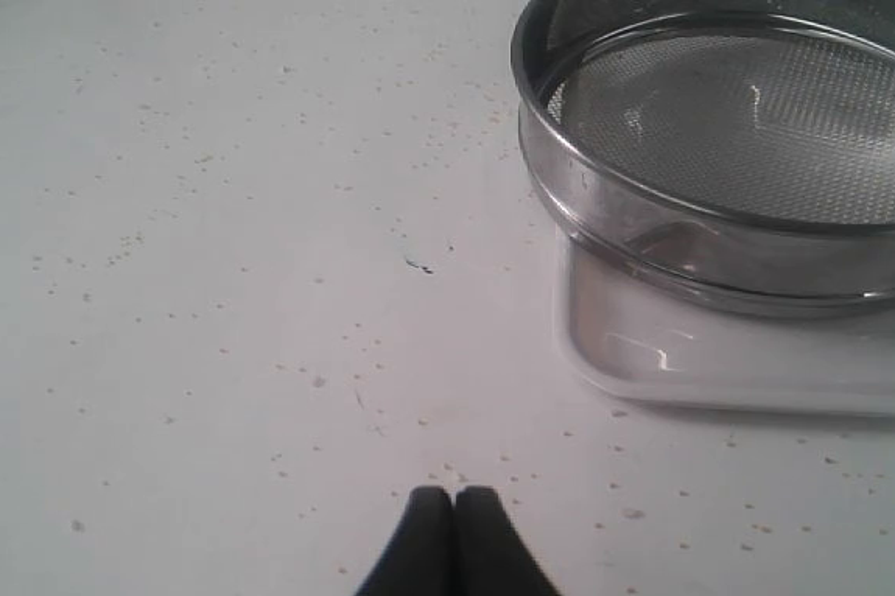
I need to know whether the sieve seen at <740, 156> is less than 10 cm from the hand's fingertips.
nope
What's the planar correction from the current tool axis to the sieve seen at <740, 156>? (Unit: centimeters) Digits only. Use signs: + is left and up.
-12.4, 3.0
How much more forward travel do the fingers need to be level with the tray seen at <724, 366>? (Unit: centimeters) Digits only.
15.2
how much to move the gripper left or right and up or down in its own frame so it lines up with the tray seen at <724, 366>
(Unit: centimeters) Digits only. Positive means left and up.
-9.9, -3.3
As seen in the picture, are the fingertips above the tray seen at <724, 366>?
nope
